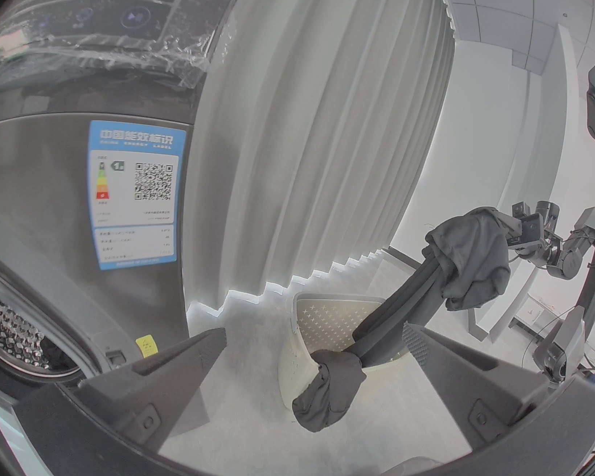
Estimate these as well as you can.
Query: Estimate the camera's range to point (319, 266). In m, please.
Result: roughly 1.286 meters
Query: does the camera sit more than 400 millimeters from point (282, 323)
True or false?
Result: true
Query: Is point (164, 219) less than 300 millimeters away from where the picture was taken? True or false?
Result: true
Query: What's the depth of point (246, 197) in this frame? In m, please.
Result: roughly 0.731 meters
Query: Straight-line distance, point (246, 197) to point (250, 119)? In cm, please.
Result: roughly 31.1 centimeters
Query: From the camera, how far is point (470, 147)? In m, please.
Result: roughly 1.402 meters
